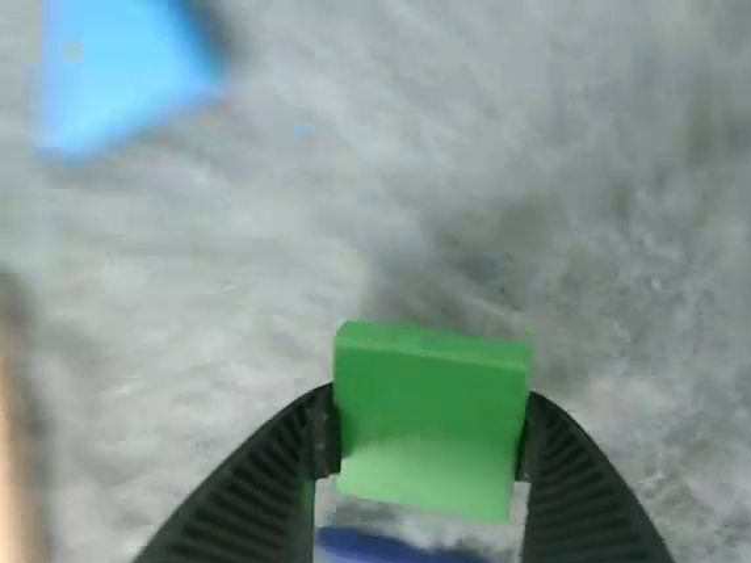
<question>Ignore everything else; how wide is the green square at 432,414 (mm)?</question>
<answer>Width-wise, the green square at 432,414 comes in at 36mm.</answer>
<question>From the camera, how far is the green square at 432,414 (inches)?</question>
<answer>The green square at 432,414 is at a depth of 4.5in.</answer>
